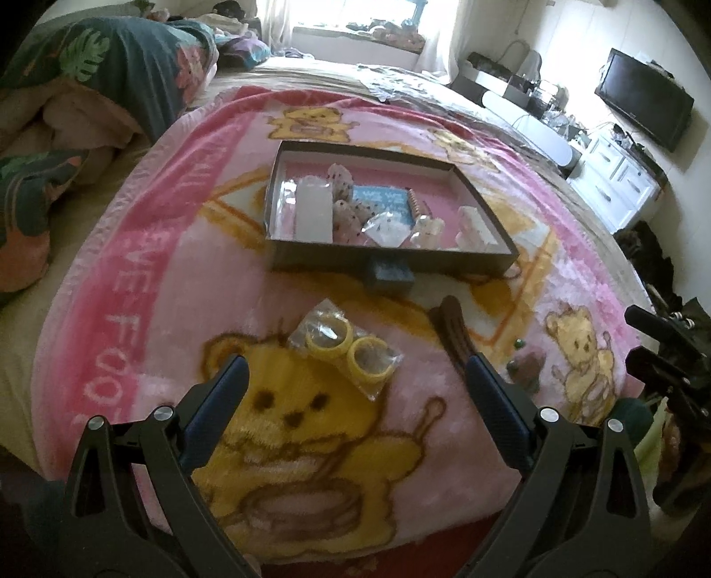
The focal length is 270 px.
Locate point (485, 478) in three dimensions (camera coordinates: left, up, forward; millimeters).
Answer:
(-113, -169, 172)

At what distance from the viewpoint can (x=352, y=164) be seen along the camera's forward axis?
0.408 metres

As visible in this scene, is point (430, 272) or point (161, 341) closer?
point (161, 341)

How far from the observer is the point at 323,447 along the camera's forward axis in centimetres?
16.6

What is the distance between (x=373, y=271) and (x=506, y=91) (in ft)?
7.991

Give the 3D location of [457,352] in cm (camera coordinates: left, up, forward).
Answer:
(-9.2, -6.2, 23.1)

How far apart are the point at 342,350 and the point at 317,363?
0.023 meters

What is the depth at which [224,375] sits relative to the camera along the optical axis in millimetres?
91

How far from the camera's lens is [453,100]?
45.05 inches

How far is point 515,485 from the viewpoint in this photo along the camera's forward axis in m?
0.171

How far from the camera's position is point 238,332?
0.680 ft

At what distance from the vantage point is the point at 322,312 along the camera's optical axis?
0.224m

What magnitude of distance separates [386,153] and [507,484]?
471mm

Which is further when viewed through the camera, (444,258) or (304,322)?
(444,258)

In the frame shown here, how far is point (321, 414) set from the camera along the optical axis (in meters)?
0.180

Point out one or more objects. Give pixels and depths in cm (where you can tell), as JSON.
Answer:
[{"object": "pink teddy-bear blanket", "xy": [147, 276], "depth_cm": 22.0}, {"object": "TV", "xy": [644, 104]}, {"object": "shallow dark box", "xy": [333, 255], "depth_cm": 25.3}, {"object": "brown hair clip", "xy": [455, 331], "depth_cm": 24.0}]

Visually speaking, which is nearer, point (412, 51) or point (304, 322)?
point (304, 322)

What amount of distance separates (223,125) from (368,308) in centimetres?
49.3
